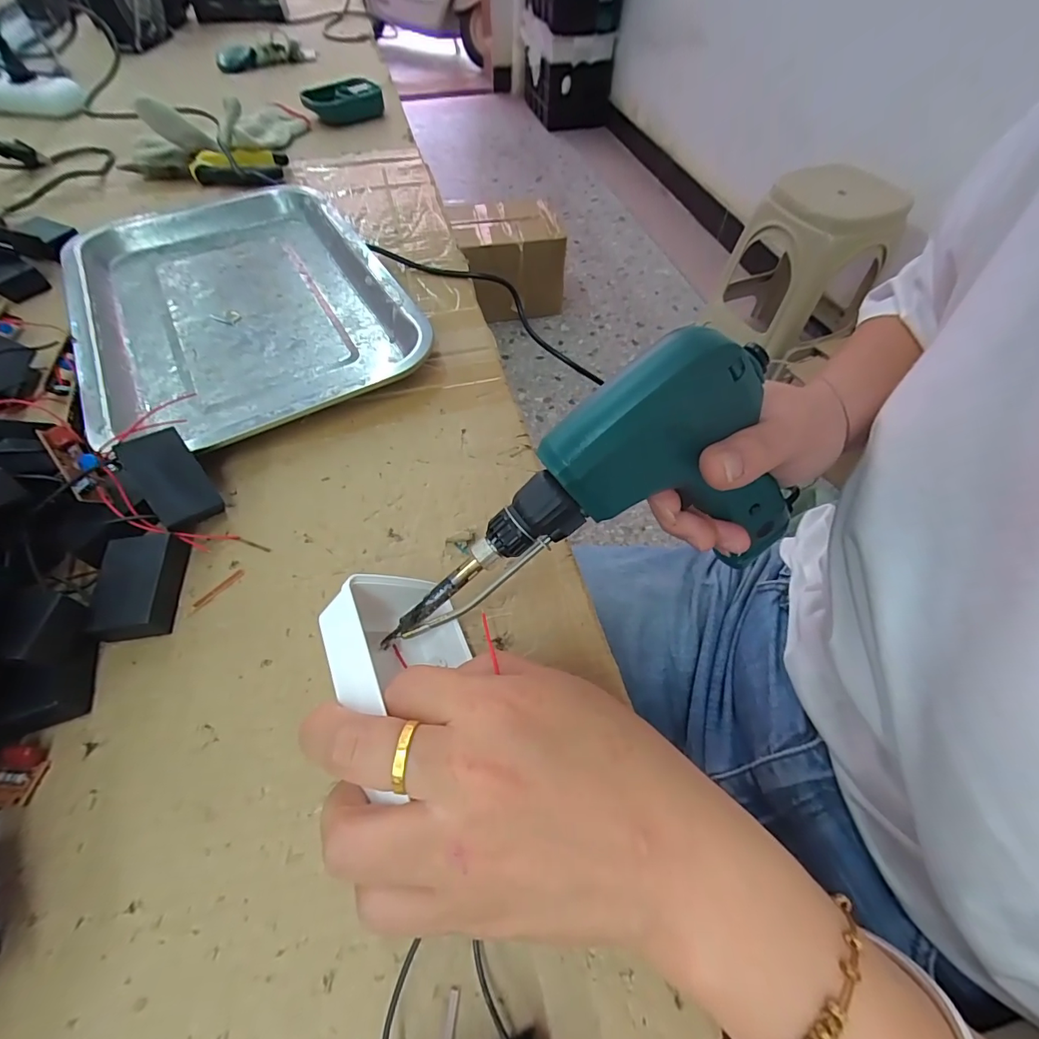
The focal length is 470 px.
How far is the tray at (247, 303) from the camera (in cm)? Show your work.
Endpoints: (80, 398), (429, 322)
True size: about 26.9 cm
Size in the image = sqrt((429 - 80)^2 + (398 - 322)^2) = 357 px
Depth = focal length * true size / size in the image = 470 * 26.9 / 357 = 35.4 cm
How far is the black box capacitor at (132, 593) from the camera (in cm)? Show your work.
Endpoints: (139, 535), (138, 638)
True size: about 5.0 cm
Size in the image = sqrt((139 - 138)^2 + (638 - 535)^2) = 103 px
Depth = focal length * true size / size in the image = 470 * 5.0 / 103 = 22.8 cm
